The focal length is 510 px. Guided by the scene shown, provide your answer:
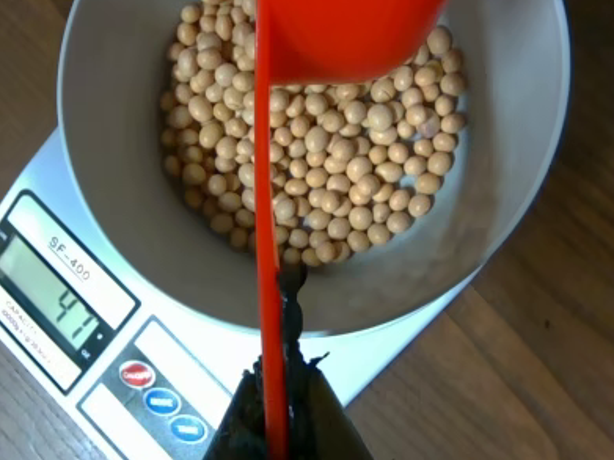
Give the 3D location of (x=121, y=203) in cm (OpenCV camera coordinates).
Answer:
(-5.0, -0.7, 13.5)

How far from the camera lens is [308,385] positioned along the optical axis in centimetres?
8.3

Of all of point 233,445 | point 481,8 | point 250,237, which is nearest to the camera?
point 233,445

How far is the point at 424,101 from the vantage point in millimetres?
153

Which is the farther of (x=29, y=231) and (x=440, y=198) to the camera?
(x=29, y=231)

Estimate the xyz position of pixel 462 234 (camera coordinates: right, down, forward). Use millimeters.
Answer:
(39, 1, 131)

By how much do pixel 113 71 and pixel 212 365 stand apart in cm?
10.7

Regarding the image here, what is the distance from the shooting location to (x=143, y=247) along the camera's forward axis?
0.429 feet

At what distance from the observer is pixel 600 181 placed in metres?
0.190

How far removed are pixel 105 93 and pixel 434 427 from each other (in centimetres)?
16.5

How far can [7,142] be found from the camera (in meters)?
0.220

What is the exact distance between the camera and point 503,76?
0.440ft

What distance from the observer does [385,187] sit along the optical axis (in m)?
0.153

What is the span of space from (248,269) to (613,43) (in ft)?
0.501

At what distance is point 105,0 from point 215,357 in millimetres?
122

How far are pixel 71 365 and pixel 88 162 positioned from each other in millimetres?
107

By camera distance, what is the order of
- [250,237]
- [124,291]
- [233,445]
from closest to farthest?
[233,445] < [250,237] < [124,291]

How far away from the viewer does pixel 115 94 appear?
0.464 feet

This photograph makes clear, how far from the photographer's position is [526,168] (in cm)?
11.6

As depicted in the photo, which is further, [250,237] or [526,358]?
[526,358]

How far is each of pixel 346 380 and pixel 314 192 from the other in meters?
0.069

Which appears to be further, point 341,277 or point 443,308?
point 443,308

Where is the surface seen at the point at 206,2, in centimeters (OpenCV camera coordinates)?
(-3.1, -6.9, 15.3)
